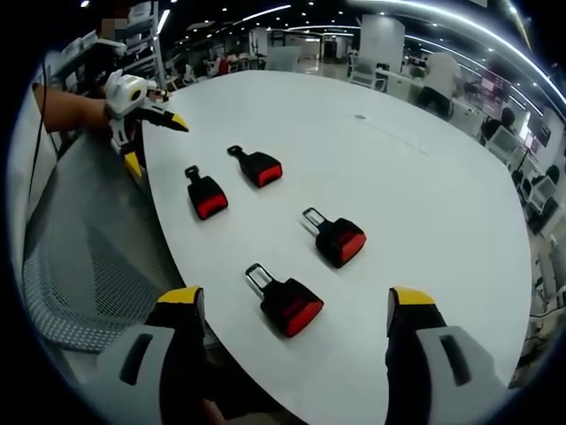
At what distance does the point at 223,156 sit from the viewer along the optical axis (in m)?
0.382

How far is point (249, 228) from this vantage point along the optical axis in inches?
10.25

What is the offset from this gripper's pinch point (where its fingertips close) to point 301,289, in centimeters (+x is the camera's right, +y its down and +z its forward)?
(1.0, 1.7, 5.6)

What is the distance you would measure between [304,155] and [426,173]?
1.043ft

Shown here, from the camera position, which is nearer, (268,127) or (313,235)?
(313,235)

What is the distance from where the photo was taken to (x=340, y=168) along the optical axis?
0.359 m

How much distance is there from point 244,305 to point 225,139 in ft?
1.287

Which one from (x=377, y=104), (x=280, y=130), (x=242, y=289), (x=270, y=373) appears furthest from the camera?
(x=377, y=104)

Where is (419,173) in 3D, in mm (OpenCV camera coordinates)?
(323, -99, 371)

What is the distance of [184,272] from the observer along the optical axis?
0.211 meters

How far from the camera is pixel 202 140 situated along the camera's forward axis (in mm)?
438

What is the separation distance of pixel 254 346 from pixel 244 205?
20.2cm

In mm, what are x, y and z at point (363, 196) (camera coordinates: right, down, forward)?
(132, -30, 308)

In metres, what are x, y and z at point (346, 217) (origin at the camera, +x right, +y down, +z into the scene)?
(0.088, 0.006, 0.275)

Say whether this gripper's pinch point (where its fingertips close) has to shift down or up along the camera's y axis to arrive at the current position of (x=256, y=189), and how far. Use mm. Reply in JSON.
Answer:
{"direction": "up", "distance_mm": 102}

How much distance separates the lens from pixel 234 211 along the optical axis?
283mm

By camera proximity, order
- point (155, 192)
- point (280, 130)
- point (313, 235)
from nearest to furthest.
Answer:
point (313, 235)
point (155, 192)
point (280, 130)

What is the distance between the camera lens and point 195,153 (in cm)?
39.6

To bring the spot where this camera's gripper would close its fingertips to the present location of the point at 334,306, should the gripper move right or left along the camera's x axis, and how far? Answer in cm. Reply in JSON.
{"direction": "right", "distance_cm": 4.9}

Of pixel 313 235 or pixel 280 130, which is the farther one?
pixel 280 130

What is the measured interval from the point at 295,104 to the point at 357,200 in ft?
1.491

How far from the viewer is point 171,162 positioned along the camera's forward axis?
15.01 inches

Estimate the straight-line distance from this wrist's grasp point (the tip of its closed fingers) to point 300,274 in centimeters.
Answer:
9.2

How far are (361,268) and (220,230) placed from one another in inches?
7.81

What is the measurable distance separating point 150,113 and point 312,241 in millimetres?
369

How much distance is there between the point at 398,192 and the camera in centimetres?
31.7

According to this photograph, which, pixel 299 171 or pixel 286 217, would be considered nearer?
pixel 286 217
